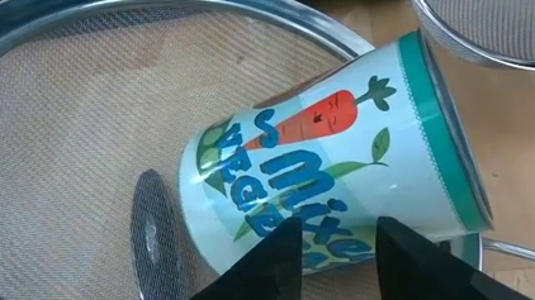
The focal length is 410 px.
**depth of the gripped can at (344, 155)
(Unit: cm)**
11.4 centimetres

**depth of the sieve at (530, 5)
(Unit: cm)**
19.6 centimetres

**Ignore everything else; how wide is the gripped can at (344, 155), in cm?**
5.9 centimetres

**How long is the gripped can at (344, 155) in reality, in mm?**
85 millimetres

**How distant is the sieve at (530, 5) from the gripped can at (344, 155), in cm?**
14.8 centimetres

